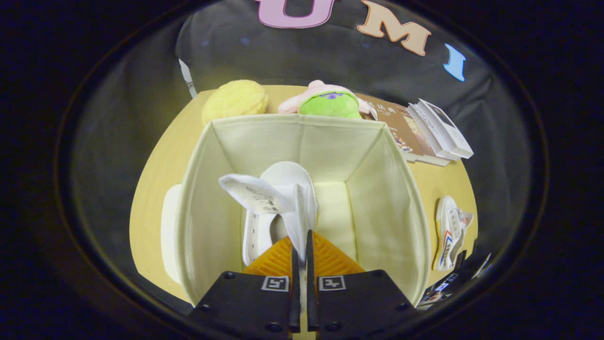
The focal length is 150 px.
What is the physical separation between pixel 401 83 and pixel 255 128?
0.782 meters

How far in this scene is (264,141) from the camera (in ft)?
0.571

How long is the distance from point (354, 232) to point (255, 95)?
1.293ft

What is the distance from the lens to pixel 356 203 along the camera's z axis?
0.245 metres

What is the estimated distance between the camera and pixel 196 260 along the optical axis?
0.082m

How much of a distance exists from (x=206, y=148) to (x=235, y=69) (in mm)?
663

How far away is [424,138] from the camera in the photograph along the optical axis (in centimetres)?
38.3

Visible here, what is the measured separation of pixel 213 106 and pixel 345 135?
303 millimetres

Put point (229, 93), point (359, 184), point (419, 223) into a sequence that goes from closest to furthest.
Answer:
point (419, 223) → point (359, 184) → point (229, 93)

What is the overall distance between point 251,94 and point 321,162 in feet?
0.850

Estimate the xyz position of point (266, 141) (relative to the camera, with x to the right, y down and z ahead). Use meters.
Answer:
(-0.047, -0.046, 0.175)

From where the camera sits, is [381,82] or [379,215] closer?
[379,215]

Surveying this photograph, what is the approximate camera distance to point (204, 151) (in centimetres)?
12.9

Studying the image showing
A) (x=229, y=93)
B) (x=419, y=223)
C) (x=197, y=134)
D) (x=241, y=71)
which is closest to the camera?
(x=419, y=223)

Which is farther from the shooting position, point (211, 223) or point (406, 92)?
point (406, 92)

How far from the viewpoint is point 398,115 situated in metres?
0.421

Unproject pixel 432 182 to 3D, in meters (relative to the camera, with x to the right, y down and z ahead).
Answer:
(0.383, 0.025, 0.350)

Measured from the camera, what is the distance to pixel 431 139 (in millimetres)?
365

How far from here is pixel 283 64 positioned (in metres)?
0.494

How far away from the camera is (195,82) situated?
0.488m

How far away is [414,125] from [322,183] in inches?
16.62

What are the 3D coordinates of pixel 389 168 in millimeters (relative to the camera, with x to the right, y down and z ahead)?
(94, -10, 156)

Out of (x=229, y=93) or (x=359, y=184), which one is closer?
(x=359, y=184)
